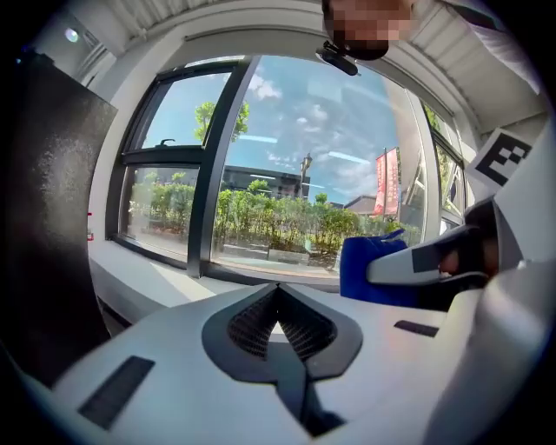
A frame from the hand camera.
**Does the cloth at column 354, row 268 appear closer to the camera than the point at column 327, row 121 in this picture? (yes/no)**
yes

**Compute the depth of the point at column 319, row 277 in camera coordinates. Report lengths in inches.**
29.6 inches

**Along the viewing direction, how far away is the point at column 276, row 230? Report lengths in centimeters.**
75.2 centimeters

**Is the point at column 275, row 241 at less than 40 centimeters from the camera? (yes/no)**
no

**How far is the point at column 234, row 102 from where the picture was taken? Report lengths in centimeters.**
60.3 centimeters

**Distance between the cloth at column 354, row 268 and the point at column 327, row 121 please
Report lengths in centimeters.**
98.5 centimeters

